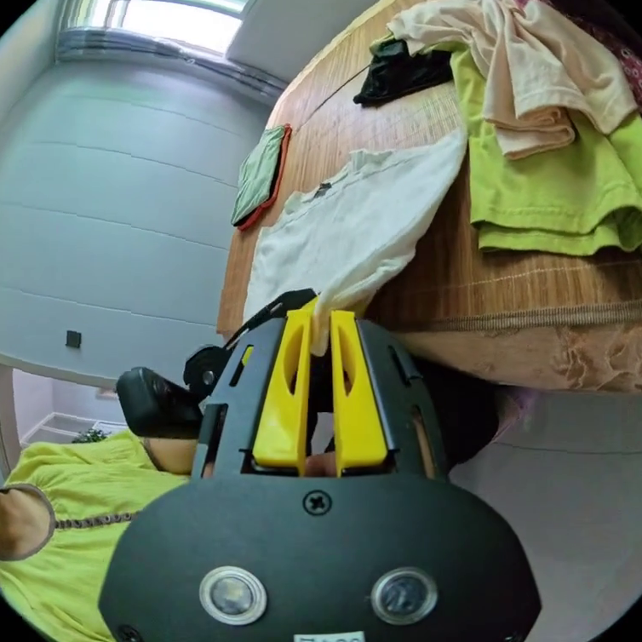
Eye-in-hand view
Question: What's the distance from my viewpoint to the point at <233, 160>? Use a full sentence.
Answer: The scene depth at the point at <233, 160> is 1455 millimetres.

Question: What's the distance from my viewpoint to the point at <241, 117>? Use a full sentence.
Answer: The scene depth at the point at <241, 117> is 1464 millimetres.

Question: What's the distance from my viewpoint to the point at <375, 308>? Use a full sentence.
Answer: The scene depth at the point at <375, 308> is 281 millimetres.

Question: What's the distance from my viewpoint to the point at <123, 220>? Use a full sentence.
Answer: The scene depth at the point at <123, 220> is 1044 millimetres.

Question: What's the distance from my viewpoint to the point at <175, 256>? Use a full sentence.
Answer: The scene depth at the point at <175, 256> is 1248 millimetres.

